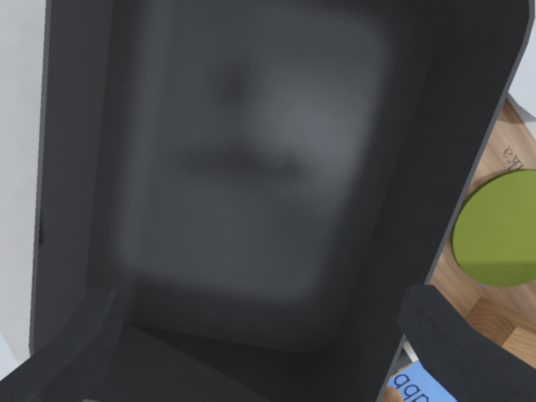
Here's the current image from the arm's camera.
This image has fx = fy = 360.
Query: The surface at [414, 264]: how far in front of the fingers, along the direction the hand points? Tell me briefly.
Result: Roughly 6.4 cm ahead of the tips.
Query: The bin at [258, 182]: how far in front of the fingers, along the direction the hand points? Tell me briefly.
Result: Roughly 12.9 cm ahead of the tips.
Query: The surface at [208, 296]: how far in front of the fingers, along the direction the hand points? Tell me briefly.
Result: Roughly 11.3 cm ahead of the tips.
Query: The coaster at [516, 228]: how far in front of the fingers, along the direction the hand points? Tell me briefly.
Result: Roughly 11.8 cm ahead of the tips.
Query: The block at [512, 332]: how far in front of the fingers, along the direction the hand points? Tell me briefly.
Result: Roughly 7.6 cm ahead of the tips.
Query: The surface at [219, 382]: how far in front of the fingers, along the direction the hand points? Tell me briefly.
Result: Roughly 6.4 cm ahead of the tips.
Query: I'm trying to aim at the block at [512, 332] — tell me the sideways and up/down shift. Answer in a sentence.
Result: Shift it 17.5 cm to the right and 9.8 cm down.
